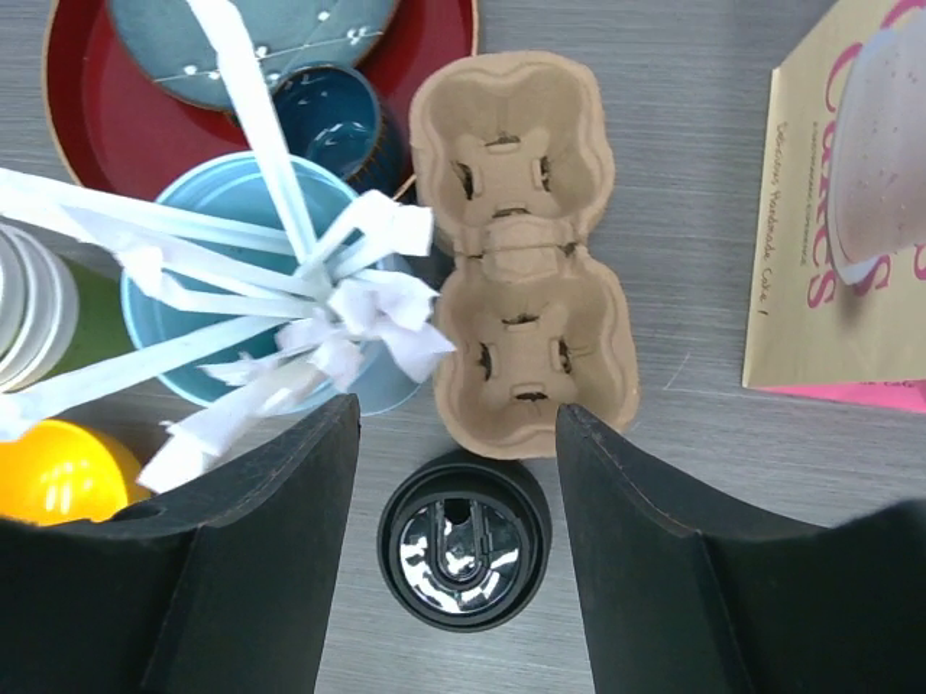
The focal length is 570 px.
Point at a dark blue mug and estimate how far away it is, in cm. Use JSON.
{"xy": [339, 126], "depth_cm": 36.6}
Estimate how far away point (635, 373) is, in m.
0.283
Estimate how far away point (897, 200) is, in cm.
23.7
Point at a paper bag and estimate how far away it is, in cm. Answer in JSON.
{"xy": [828, 339], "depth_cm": 26.7}
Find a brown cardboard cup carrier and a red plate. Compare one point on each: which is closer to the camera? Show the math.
Brown cardboard cup carrier: pixel (512, 158), depth ≈ 33.7 cm
Red plate: pixel (126, 138), depth ≈ 39.8 cm
Depths: 33.7 < 39.8
Closer: brown cardboard cup carrier
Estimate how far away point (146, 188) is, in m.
0.390
